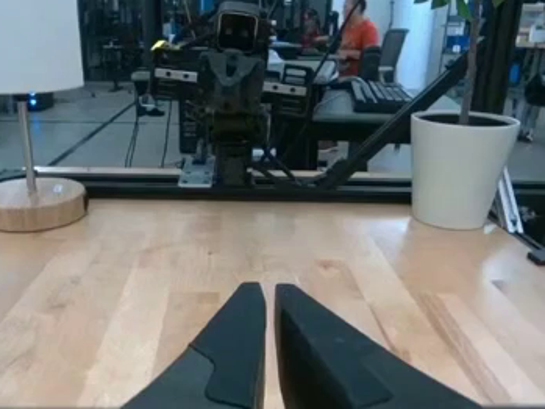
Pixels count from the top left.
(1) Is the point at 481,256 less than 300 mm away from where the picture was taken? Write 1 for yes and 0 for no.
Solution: 0
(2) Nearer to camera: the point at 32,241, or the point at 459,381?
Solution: The point at 459,381.
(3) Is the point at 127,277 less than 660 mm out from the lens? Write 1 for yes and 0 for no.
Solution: 1
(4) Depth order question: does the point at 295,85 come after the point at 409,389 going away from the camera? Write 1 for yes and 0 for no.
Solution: 1
